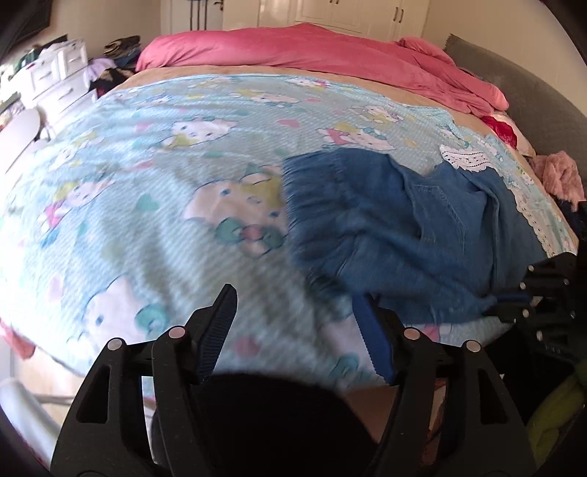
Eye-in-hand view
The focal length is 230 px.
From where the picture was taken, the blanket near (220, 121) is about 28.8 cm away.
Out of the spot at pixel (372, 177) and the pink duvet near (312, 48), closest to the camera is the spot at pixel (372, 177).
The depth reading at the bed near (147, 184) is 19.2 cm.
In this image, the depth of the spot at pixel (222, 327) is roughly 9.0 cm.
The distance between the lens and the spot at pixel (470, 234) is 18.5 cm.
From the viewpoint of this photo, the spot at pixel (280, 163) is 24.0 cm away.
